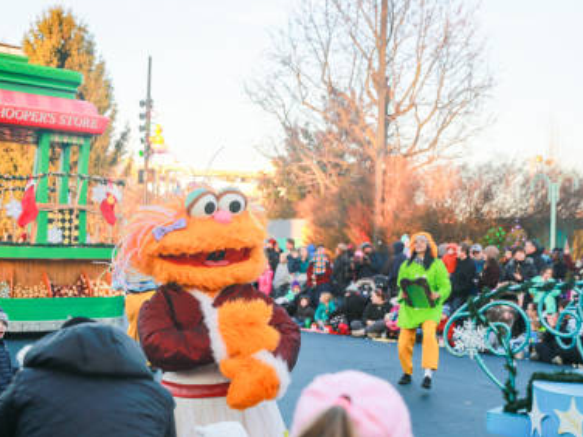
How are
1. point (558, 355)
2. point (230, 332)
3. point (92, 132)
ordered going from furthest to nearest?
point (92, 132) > point (558, 355) > point (230, 332)

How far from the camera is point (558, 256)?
1260 cm

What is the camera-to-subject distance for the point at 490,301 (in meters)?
6.79

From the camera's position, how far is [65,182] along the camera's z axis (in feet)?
50.6

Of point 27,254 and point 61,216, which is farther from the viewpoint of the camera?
point 61,216

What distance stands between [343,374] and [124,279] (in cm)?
357

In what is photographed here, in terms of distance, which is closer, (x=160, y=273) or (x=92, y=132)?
(x=160, y=273)

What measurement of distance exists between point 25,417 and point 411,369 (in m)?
7.49

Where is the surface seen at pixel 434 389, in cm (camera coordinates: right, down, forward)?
(165, 198, 895)

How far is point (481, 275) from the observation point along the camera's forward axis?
1311 cm

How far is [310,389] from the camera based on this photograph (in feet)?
6.66

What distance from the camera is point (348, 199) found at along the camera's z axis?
78.6 feet

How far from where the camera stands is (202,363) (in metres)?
4.22

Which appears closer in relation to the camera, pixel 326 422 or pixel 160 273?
pixel 326 422

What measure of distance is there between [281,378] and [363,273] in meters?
11.9

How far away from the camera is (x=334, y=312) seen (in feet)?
50.0

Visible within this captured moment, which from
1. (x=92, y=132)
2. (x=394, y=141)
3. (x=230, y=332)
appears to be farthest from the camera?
(x=394, y=141)

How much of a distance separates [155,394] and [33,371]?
39cm

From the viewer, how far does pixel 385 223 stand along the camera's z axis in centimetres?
1993

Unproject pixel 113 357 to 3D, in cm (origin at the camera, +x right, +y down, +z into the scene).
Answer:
(-55, 43, 236)

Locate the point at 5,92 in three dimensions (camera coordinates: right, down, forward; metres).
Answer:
(-5.48, -2.42, 14.73)

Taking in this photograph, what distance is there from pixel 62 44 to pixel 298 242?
13258mm

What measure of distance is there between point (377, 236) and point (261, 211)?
1452 centimetres
